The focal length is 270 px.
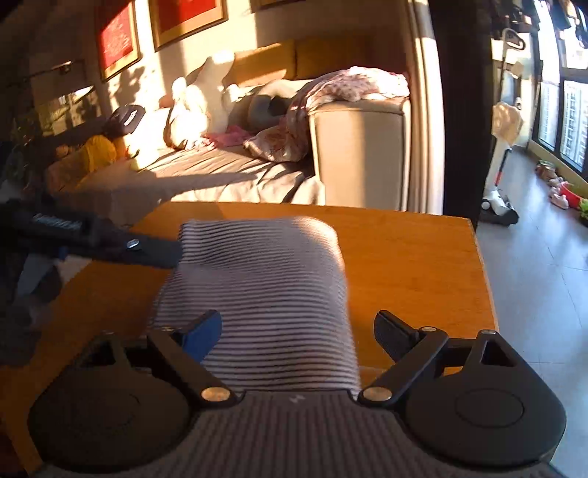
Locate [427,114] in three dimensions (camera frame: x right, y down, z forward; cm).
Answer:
(46.4, -47.6, 80.8)

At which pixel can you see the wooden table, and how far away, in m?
(411, 257), 0.305 m

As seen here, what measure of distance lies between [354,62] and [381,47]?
167 millimetres

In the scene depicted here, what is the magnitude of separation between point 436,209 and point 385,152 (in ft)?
1.679

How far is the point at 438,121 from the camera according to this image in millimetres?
825

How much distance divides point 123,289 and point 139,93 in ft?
7.495

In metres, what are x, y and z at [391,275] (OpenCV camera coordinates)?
(0.103, 0.028, 0.286)

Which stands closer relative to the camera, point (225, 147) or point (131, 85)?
point (225, 147)

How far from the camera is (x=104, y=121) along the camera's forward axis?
1.751 metres

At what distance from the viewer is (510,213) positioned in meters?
1.183

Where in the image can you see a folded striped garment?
[265, 287]

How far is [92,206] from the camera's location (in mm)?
1315

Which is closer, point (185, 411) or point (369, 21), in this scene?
point (185, 411)

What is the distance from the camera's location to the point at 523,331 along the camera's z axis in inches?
28.49

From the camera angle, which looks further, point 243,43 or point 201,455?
point 243,43

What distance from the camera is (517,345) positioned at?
695 mm

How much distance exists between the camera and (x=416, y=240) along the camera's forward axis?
33.1 cm

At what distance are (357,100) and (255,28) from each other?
3.857 feet

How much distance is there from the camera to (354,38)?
1.056 meters

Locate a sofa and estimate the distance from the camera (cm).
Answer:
(360, 154), 64.8 cm
